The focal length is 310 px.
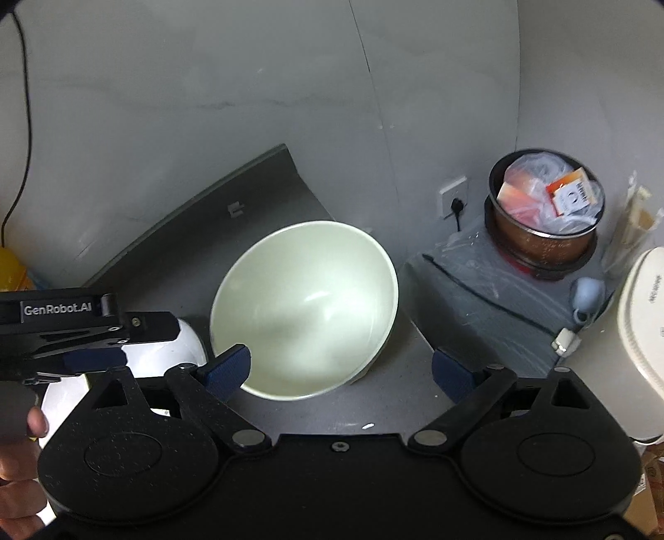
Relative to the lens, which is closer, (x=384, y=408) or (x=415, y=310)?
(x=384, y=408)

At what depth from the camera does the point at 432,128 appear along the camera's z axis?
1.644 ft

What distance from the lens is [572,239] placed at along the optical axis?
14.92 inches

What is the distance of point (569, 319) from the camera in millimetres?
417

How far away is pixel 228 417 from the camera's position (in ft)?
0.205

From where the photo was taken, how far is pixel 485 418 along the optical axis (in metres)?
0.062

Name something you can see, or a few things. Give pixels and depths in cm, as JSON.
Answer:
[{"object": "cream bowl", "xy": [303, 308], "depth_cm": 28.5}, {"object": "white plate", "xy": [174, 353], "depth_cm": 29.4}]

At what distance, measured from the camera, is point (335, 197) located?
51.5 centimetres

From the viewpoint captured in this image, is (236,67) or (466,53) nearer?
(236,67)

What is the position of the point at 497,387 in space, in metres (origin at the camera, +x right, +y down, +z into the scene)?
(0.043, 0.032, 0.074)

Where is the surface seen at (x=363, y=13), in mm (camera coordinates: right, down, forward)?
(29, -352, 306)

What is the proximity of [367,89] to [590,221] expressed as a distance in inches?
15.33

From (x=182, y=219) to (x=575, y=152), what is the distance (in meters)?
0.739

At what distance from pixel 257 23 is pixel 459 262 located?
50.3cm

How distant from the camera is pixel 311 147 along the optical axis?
0.429m

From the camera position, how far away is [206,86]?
298mm

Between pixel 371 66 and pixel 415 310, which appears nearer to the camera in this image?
pixel 371 66

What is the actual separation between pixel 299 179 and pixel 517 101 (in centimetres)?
53.4
